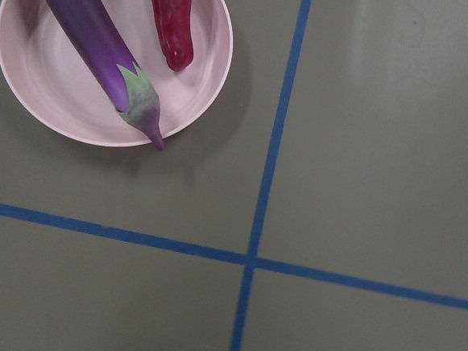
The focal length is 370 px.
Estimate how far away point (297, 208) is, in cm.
36.5
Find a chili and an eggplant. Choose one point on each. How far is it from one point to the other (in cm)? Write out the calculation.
Chili: pixel (171, 25), depth ≈ 32.9 cm
Eggplant: pixel (93, 37), depth ≈ 29.9 cm
Gap across the image ≈ 6.0 cm
Depth gap = 32.9 - 29.9 = 3.0 cm
Straight-line distance = √(gap across the image² + depth gap²) = √(6.0² + 3.0²) = 6.7 cm
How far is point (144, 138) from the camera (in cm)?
33.7
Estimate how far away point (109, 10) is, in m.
0.355
